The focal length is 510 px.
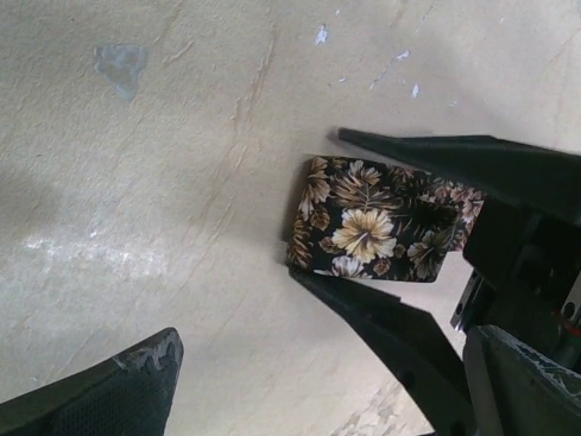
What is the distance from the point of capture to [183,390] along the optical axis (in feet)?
0.77

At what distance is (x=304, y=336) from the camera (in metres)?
0.28

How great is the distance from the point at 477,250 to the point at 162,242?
0.462 feet

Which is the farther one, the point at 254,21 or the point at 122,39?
the point at 254,21

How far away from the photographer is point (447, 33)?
26.7cm

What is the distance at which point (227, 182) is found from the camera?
214 millimetres

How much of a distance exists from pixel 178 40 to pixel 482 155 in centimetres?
11.4

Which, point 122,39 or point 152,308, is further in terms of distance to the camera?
point 152,308

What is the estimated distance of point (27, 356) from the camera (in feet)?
0.61

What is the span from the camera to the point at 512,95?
326 millimetres

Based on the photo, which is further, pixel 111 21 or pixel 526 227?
pixel 526 227

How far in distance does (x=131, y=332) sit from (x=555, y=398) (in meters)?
0.17

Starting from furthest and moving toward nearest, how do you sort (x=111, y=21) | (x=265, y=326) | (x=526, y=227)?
(x=265, y=326) → (x=526, y=227) → (x=111, y=21)

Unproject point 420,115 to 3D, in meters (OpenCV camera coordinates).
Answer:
(0.071, -0.055, 0.275)

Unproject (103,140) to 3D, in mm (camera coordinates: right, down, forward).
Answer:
(-60, -25, 179)

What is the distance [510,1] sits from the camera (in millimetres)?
291

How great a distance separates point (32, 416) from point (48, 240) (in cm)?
10.2

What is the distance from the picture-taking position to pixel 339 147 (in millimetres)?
245

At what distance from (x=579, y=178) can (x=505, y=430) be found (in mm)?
84

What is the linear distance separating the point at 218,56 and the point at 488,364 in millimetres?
141

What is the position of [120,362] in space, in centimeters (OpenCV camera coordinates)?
(-3.7, 3.2, 11.6)

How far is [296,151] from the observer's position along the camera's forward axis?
23.0 centimetres

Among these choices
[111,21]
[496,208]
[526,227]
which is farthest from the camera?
[496,208]
